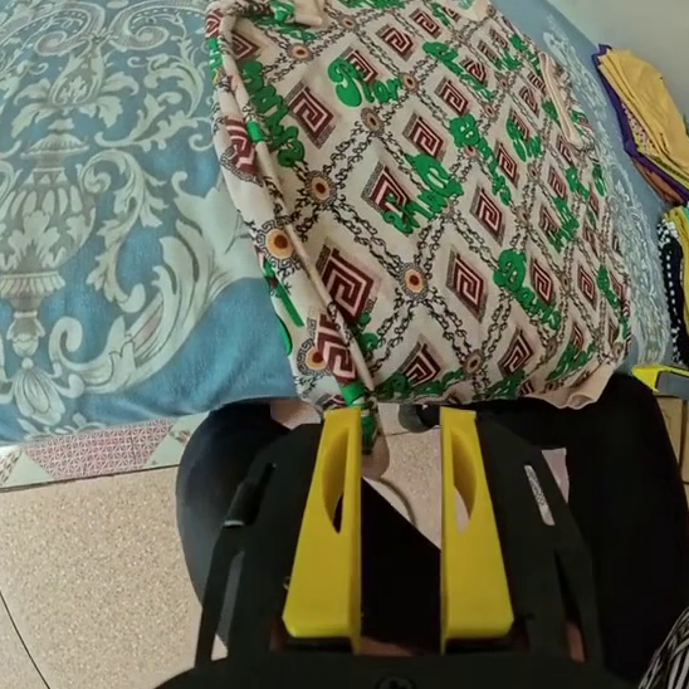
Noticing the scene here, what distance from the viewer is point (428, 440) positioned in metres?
1.178

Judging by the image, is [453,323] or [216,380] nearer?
[216,380]

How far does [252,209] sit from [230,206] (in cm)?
3.6

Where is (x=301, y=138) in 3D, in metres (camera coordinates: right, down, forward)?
(-0.043, -0.188, 0.301)

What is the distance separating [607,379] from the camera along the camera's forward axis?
19.31 inches

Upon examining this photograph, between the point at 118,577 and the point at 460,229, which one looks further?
the point at 118,577

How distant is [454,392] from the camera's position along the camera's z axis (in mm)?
378

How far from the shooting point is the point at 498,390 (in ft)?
1.355

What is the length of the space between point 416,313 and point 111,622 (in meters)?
1.146

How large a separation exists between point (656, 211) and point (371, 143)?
1124 millimetres

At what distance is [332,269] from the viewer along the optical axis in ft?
0.954

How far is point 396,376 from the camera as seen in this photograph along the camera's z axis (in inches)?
12.91

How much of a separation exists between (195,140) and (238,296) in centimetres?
14.8

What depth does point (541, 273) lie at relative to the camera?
0.427 metres

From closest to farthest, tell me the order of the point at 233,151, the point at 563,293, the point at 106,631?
the point at 233,151 < the point at 563,293 < the point at 106,631

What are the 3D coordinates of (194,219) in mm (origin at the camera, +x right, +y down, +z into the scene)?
(-114, -98, 256)

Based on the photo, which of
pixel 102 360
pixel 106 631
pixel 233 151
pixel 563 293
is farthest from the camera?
pixel 106 631

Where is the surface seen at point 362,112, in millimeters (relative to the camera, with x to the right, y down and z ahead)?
(11, -244, 336)

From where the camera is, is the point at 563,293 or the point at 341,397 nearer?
the point at 341,397

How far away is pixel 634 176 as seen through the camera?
30.85 inches

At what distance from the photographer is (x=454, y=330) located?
0.336 m

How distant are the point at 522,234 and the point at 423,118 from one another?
192 millimetres

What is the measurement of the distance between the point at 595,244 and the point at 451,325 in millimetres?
454
